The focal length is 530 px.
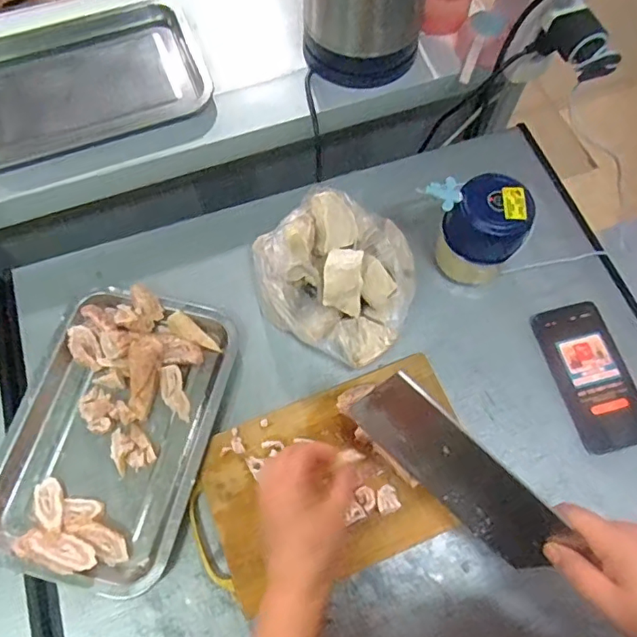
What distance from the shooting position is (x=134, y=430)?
0.57 metres

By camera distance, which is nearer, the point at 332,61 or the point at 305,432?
the point at 305,432

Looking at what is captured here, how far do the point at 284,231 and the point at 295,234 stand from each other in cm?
1.6

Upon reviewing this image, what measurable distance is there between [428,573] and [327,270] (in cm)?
32.4

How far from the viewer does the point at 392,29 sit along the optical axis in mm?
647

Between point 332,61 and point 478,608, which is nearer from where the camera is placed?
point 478,608

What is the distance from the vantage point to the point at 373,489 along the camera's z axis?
55.1 cm

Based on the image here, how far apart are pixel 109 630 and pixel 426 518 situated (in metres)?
0.33

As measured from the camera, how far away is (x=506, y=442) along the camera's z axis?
577 mm

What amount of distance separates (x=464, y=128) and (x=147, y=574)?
2.330ft

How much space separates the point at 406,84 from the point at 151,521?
2.029ft

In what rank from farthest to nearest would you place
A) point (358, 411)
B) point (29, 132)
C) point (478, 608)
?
point (29, 132)
point (478, 608)
point (358, 411)

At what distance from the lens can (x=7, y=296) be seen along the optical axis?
642 millimetres

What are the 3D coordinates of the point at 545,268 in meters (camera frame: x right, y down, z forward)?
(0.281, -0.062, 0.653)

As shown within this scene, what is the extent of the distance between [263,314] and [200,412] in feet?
0.44

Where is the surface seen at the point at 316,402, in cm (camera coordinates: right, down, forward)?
(-0.3, 9.2, 57.8)

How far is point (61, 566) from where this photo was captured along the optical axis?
0.50 meters

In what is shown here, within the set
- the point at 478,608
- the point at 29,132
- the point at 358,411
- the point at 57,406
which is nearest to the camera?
the point at 358,411

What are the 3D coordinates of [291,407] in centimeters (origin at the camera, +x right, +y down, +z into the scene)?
(-2.9, 9.8, 57.9)

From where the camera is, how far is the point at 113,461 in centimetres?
55.9

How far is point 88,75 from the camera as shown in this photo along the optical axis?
2.307 ft

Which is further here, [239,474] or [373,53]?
[373,53]

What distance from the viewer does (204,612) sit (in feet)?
1.69
